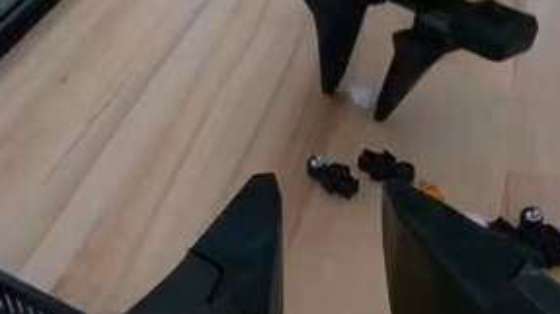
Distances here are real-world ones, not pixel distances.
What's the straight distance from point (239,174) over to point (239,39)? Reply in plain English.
Roughly 0.147 m.

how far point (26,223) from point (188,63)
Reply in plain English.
That's roughly 0.170 m.

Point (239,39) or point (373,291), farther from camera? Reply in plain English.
Looks like point (239,39).

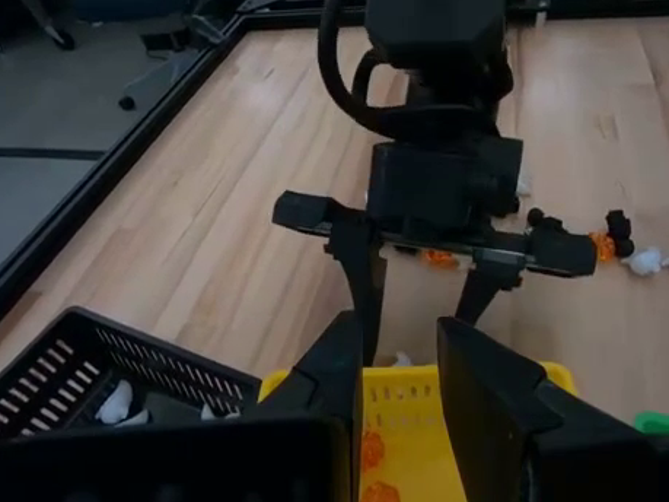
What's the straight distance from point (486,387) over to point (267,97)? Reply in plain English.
Roughly 0.552 m.

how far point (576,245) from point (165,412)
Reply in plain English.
That's roughly 0.258 m.

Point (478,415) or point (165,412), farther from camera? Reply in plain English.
Looks like point (165,412).

